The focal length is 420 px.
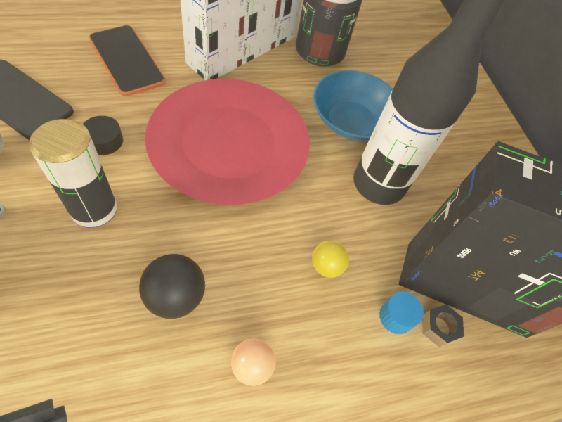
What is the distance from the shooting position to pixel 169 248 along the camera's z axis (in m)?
0.490

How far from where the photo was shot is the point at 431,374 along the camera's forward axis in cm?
45.3

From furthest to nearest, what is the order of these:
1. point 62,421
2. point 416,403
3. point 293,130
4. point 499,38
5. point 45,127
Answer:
point 499,38 > point 293,130 > point 416,403 > point 45,127 > point 62,421

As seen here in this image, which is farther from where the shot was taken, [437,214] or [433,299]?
[433,299]

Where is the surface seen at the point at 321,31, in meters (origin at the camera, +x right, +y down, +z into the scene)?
(0.061, -0.272, 0.629)

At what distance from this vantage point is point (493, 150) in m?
0.364

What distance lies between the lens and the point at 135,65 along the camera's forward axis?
626mm

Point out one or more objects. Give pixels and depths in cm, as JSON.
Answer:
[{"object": "cap", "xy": [401, 313], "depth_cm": 45.2}, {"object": "nut", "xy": [449, 318], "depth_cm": 47.7}, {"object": "ball", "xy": [253, 361], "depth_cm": 39.5}]

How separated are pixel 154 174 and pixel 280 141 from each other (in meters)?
0.178

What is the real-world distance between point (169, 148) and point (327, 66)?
1.010 feet

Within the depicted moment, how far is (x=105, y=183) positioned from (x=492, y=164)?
0.384 meters

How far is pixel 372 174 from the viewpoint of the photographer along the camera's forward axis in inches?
20.65

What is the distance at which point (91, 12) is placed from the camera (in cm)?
68.7

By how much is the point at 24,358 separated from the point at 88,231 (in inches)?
5.80

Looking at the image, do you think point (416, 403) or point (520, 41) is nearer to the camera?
point (416, 403)

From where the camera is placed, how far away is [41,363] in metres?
0.411

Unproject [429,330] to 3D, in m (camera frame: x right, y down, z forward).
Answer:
(0.164, 0.132, 0.460)

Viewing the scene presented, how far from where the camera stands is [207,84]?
0.616 metres
